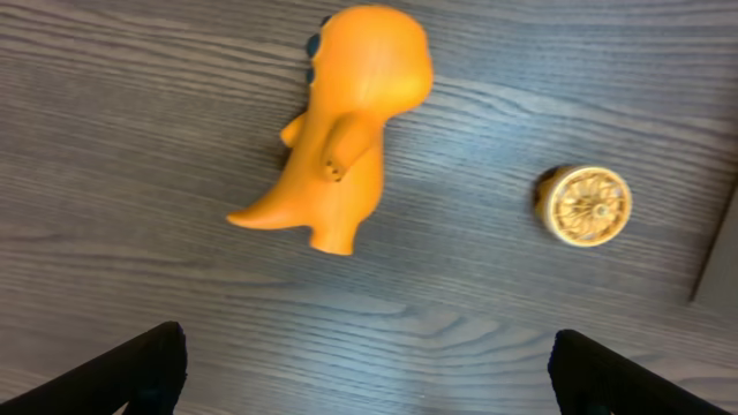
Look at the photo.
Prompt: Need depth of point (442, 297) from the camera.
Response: 27.1 centimeters

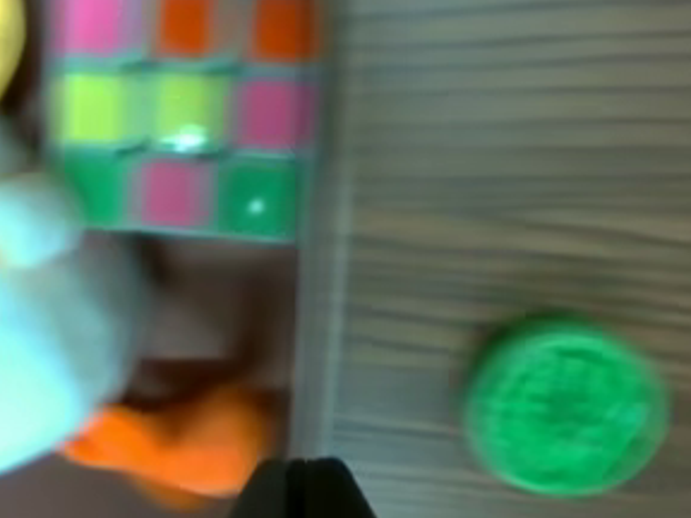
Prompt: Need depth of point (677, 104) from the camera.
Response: 22.9 centimeters

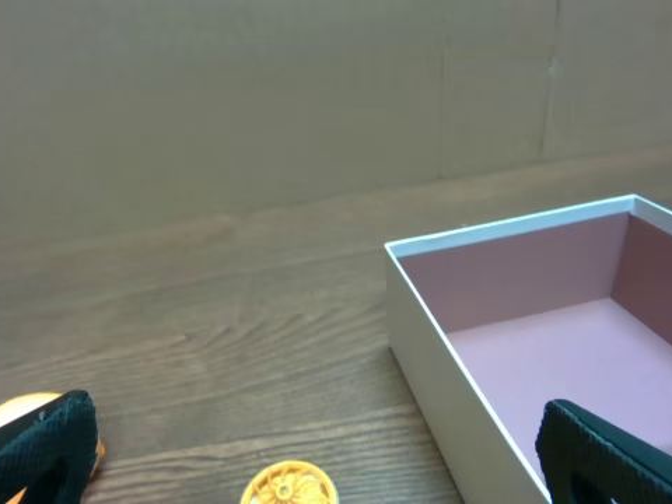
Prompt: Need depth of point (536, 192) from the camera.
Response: 56.5 centimeters

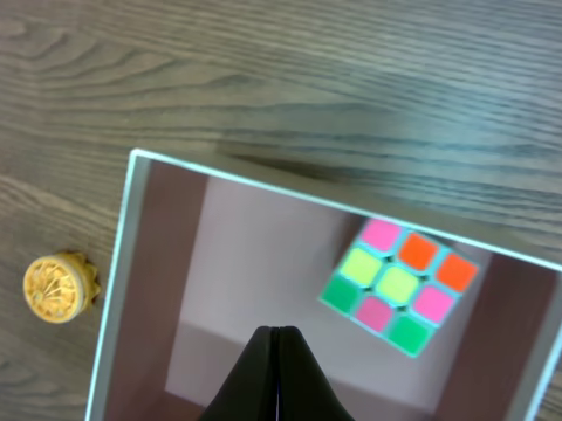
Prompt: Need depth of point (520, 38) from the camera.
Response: 21.2 centimeters

